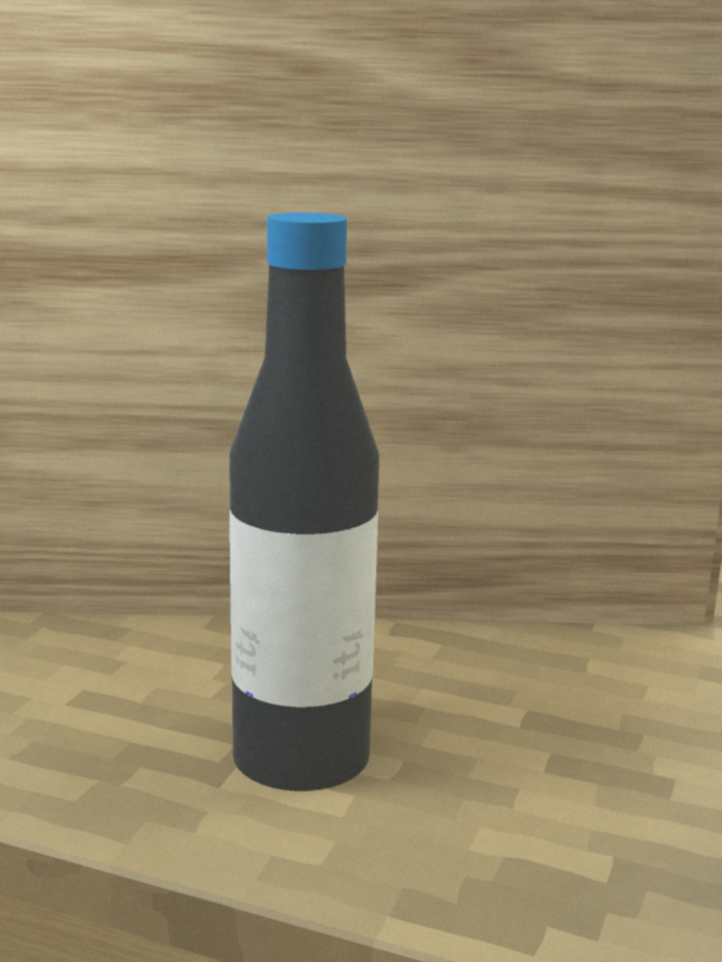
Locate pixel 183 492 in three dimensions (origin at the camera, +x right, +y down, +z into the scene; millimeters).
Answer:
(-92, 6, 629)

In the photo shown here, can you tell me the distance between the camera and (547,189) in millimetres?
578

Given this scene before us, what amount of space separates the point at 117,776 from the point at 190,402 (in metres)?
0.196

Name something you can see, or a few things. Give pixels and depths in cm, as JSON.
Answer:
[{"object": "bottle", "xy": [303, 529], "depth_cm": 46.1}]

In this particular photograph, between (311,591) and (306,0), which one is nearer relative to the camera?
(311,591)

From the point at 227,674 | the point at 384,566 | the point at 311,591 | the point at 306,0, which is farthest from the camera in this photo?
the point at 384,566

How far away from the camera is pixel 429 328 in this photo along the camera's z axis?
60.1cm

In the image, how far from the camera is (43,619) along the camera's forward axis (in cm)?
64.4

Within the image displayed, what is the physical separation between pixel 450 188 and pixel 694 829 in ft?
1.014

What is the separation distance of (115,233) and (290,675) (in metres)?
0.240

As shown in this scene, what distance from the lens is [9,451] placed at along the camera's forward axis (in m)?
0.621

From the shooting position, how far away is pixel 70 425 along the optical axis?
61.6cm

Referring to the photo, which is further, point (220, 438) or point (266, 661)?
point (220, 438)

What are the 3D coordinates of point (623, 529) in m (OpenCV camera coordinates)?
(0.139, 0.026, 0.637)

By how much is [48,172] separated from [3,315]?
7.4 cm

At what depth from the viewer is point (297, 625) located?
47.5cm

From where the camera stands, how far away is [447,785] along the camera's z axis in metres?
0.507

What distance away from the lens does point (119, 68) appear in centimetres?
55.9
